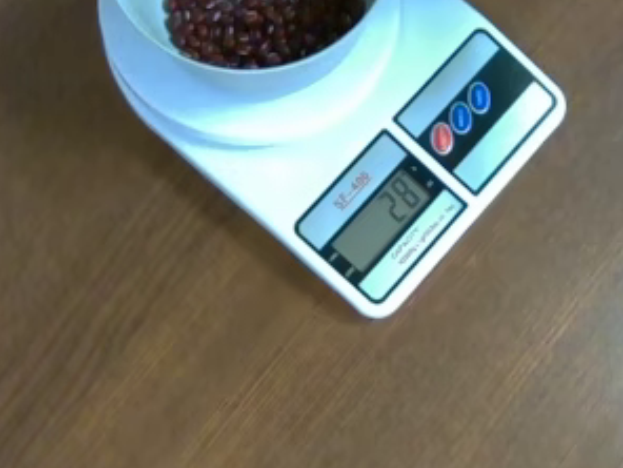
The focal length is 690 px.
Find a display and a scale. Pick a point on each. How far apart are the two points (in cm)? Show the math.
Display: at (396, 205), depth ~ 33.1 cm
Scale: at (367, 161), depth ~ 33.1 cm
Difference across the image ~ 2.6 cm
Depth difference = 33.1 - 33.1 = 0.0 cm
Distance = sqrt(difference across the image**2 + depth difference**2) = sqrt(2.6**2 + 0.0**2) = 2.6 cm
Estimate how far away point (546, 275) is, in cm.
34.9
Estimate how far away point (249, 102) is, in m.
0.309
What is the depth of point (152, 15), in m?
0.305
